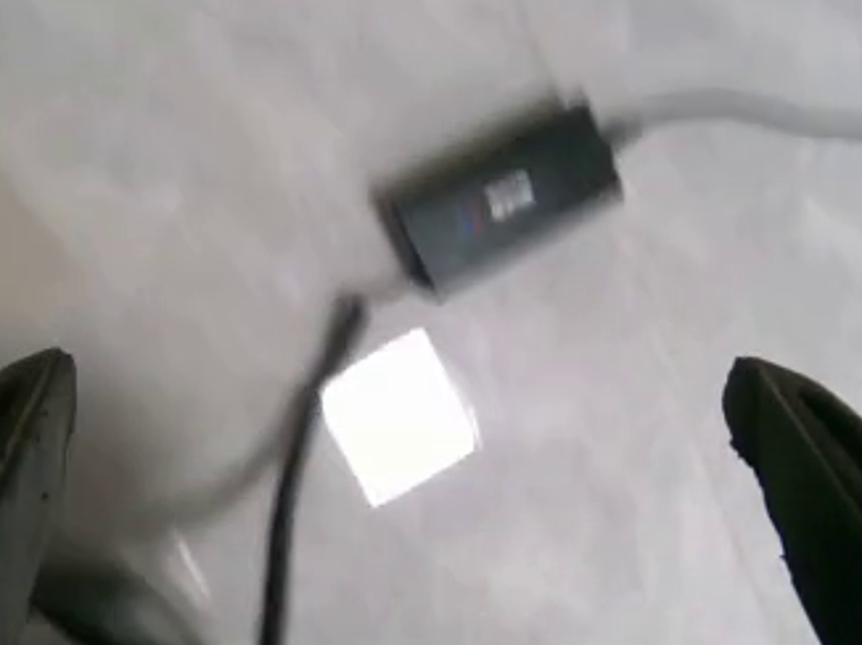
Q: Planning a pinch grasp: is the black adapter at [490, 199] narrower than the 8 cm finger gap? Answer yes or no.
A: No.
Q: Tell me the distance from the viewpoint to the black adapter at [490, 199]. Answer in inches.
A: Somewhere near 31.8 in.
